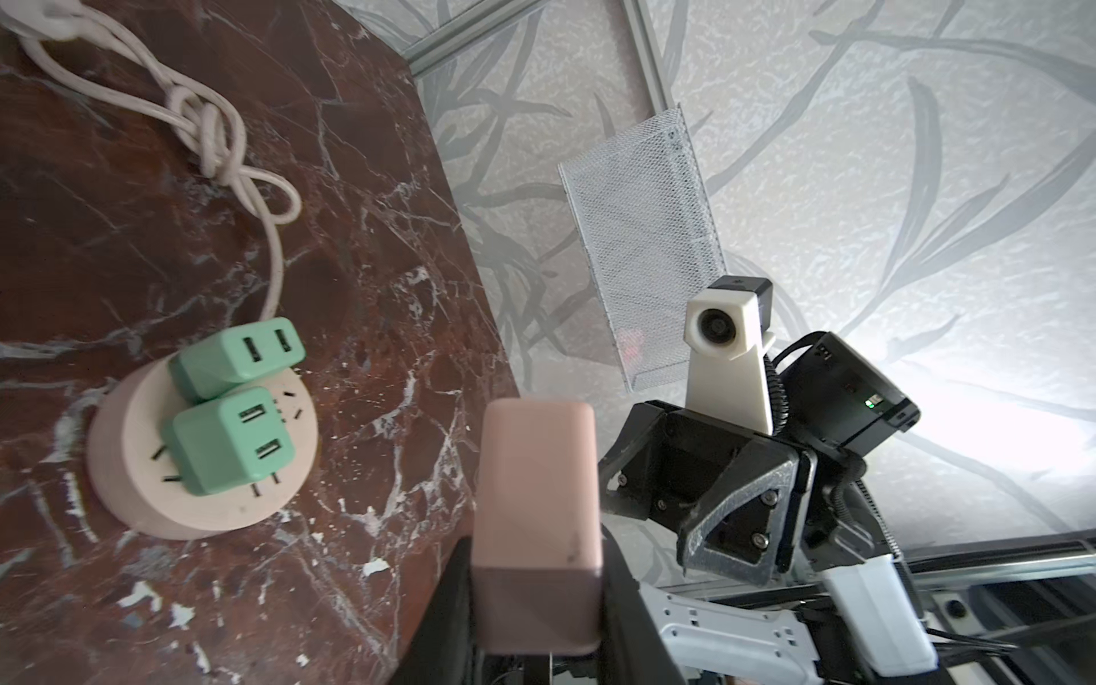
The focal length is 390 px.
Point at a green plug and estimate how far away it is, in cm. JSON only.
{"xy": [226, 440], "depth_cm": 18.0}
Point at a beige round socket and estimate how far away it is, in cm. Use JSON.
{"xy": [150, 503], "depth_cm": 18.1}
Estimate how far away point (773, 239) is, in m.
0.609
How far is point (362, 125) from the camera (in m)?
0.468
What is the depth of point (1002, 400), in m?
0.581
